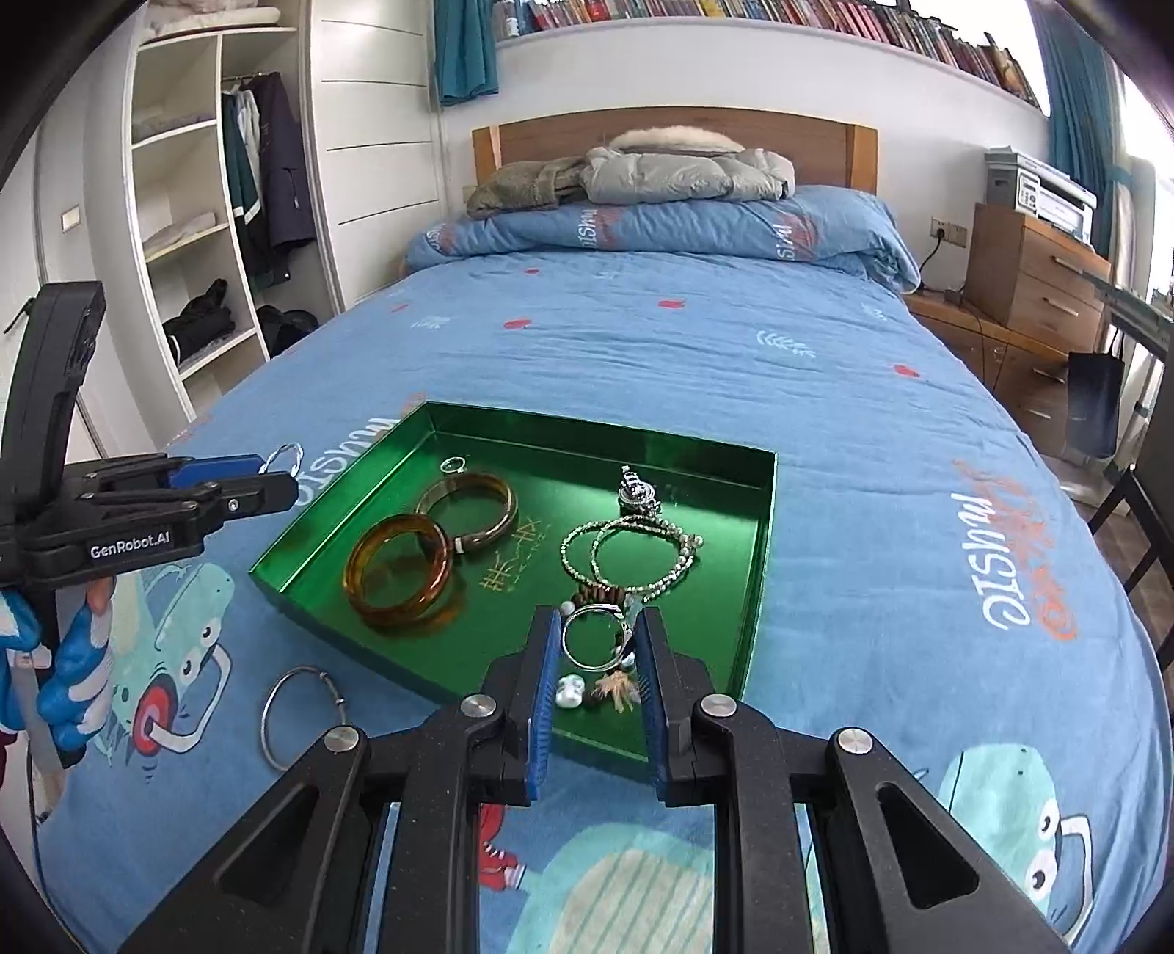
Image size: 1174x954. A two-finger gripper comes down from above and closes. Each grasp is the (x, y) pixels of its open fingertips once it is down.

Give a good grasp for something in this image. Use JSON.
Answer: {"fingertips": [[337, 603], [452, 536]]}

